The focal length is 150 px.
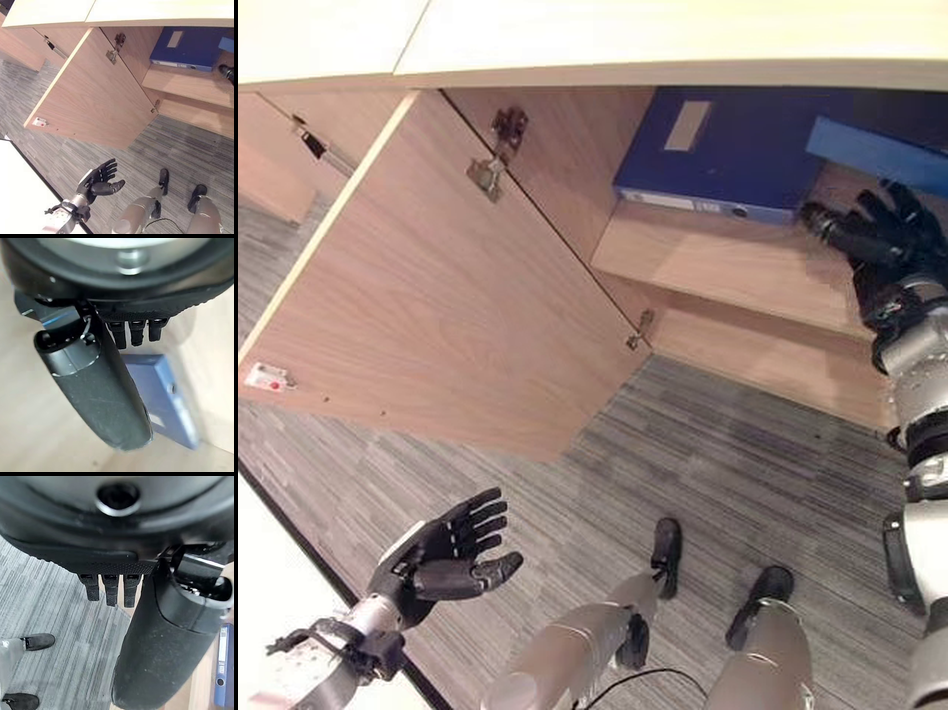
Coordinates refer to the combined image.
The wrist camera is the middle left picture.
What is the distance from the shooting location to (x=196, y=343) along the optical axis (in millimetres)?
206

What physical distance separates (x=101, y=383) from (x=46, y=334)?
31 millimetres

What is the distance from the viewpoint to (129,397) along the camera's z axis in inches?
3.04

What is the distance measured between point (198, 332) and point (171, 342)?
4.1cm

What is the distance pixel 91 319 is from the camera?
5.9 centimetres

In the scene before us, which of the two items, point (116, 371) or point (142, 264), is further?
point (116, 371)

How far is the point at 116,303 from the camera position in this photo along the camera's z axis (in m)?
0.053

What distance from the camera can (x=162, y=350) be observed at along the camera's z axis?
0.822 feet

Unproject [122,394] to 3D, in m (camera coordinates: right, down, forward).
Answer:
(0.003, 0.020, 0.073)

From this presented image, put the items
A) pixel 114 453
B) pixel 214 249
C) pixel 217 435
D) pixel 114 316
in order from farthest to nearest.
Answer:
pixel 114 453
pixel 217 435
pixel 114 316
pixel 214 249

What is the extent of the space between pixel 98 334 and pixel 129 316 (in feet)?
0.054

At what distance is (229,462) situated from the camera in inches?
11.39

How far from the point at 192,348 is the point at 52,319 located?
20.8cm

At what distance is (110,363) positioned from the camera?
0.066 meters

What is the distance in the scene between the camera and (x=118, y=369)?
7.0cm

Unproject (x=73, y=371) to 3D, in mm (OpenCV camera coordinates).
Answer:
(-17, 7, 57)

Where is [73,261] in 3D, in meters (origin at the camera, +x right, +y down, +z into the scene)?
(-0.012, -0.026, 0.043)

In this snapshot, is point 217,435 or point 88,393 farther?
point 217,435

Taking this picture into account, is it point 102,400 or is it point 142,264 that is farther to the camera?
point 102,400

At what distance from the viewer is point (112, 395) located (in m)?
0.070

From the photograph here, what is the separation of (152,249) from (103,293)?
19 millimetres

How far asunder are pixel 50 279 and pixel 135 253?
0.026 m

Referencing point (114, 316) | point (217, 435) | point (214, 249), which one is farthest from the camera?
point (217, 435)
